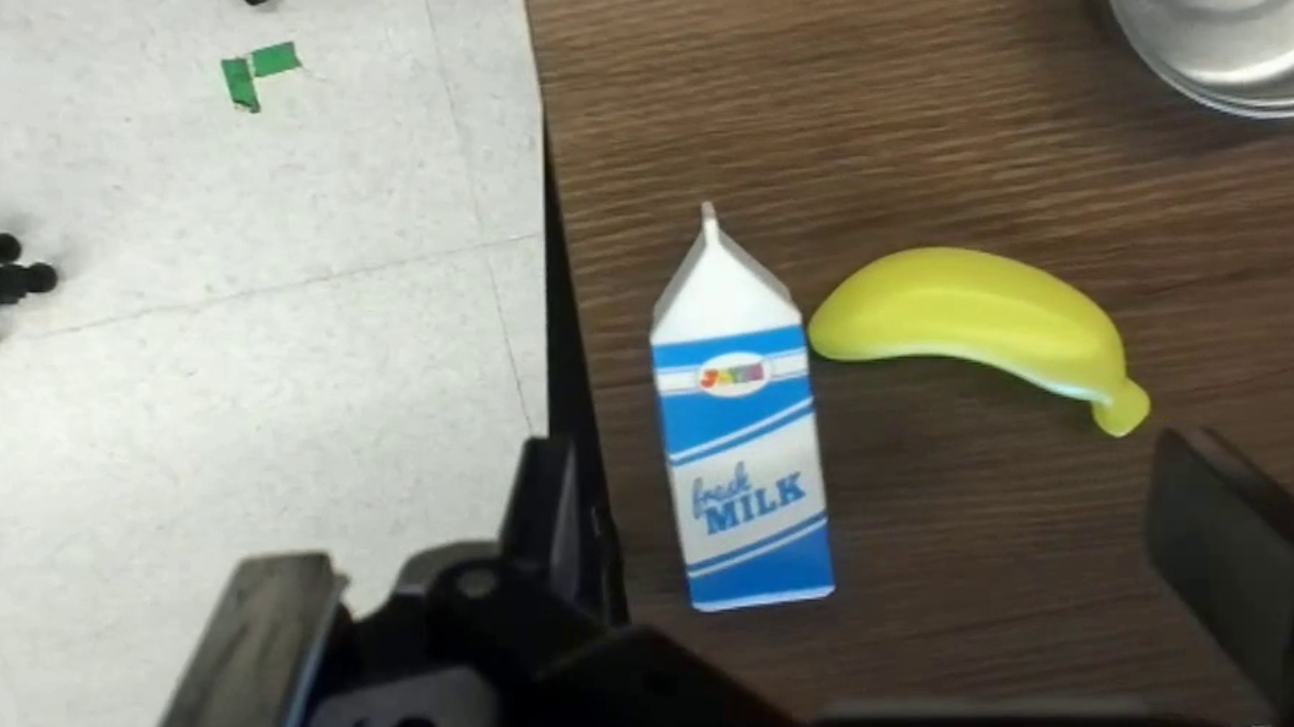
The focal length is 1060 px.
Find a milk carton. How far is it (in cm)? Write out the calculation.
Position in the image: (746, 460)
Endpoints: (710, 205), (761, 605)
Size in the image = sqrt((761 - 710)**2 + (605 - 205)**2) = 403 px
Real size ~ 10.7 cm
Depth = focal length * real size / size in the image = 1060 * 10.7 / 403 = 28.1 cm
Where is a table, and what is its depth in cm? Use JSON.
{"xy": [791, 55], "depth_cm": 29.7}
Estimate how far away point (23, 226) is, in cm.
101.8
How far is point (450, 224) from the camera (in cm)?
103.9
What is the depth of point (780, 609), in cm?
33.7
